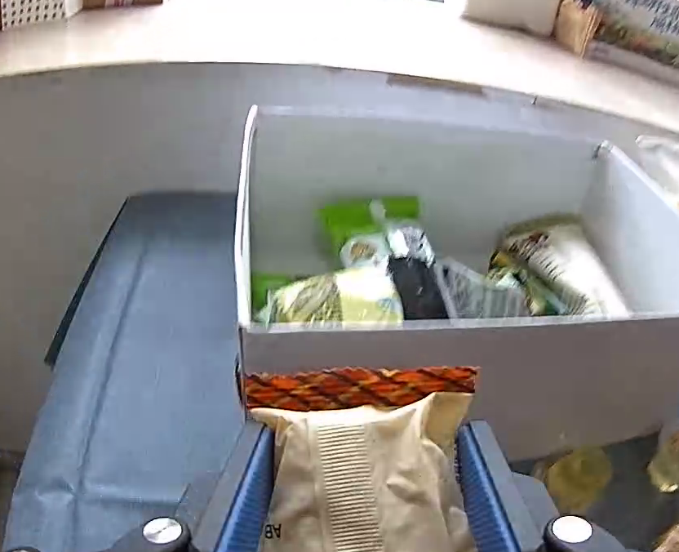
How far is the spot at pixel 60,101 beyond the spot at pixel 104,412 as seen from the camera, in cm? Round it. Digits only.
12

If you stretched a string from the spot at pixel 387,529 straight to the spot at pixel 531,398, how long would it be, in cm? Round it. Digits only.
15

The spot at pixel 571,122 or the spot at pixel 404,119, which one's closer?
spot at pixel 404,119

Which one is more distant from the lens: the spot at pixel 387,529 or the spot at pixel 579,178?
spot at pixel 579,178

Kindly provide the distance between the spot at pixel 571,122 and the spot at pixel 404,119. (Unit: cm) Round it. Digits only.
20

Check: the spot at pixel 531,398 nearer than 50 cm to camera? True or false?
True.

